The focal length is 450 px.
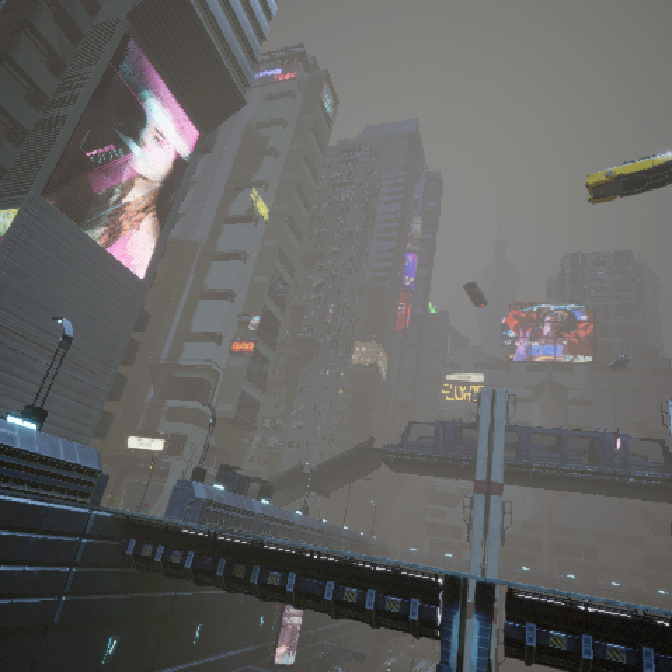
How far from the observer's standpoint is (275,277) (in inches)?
2457

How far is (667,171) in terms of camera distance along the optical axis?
22.6 meters

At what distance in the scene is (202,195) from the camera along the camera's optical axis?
224ft

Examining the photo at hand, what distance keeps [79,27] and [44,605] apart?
3530cm

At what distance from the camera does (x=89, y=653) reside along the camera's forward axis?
15.4m

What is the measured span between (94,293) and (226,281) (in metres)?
29.6

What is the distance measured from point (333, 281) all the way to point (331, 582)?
2627 inches

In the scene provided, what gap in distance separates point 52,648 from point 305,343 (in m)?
59.9

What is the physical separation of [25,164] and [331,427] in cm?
5497

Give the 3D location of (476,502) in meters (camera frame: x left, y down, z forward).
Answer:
(-11.15, 13.34, 34.21)

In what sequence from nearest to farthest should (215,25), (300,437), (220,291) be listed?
(215,25) < (220,291) < (300,437)

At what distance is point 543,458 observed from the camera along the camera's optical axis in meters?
35.3

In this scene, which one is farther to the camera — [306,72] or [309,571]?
[306,72]

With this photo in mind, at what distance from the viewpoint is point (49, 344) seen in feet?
86.0

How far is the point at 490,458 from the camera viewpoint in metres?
35.4

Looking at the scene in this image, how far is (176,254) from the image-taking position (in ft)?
211

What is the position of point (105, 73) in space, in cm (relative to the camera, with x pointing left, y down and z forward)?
(2389, -2695, 5031)

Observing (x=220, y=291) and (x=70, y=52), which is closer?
(x=70, y=52)

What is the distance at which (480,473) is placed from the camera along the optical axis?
35188 mm

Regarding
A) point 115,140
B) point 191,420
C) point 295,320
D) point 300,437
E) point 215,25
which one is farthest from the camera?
point 295,320

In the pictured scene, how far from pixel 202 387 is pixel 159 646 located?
35.7 meters

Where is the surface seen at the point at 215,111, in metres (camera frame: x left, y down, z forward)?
(9.82, -18.10, 38.99)
